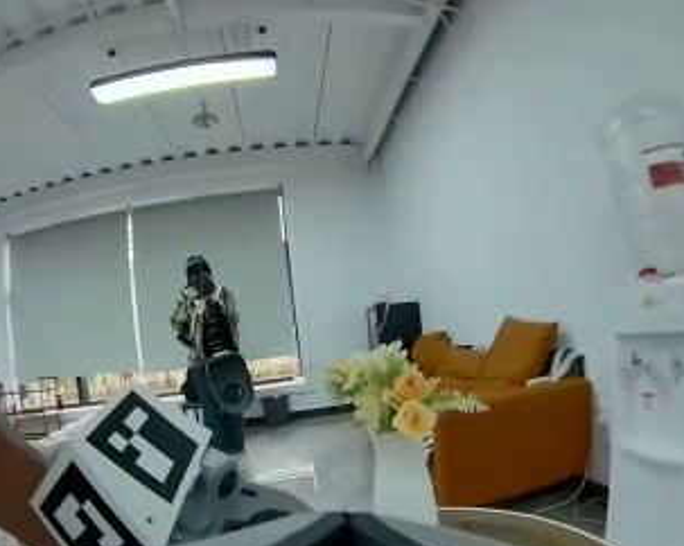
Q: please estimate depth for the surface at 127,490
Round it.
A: approx. 12 centimeters
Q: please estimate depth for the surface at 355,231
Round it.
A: approx. 375 centimeters
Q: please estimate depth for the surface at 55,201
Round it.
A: approx. 331 centimeters
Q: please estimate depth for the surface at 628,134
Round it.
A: approx. 72 centimeters
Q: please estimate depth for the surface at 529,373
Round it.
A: approx. 128 centimeters
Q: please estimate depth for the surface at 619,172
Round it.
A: approx. 76 centimeters
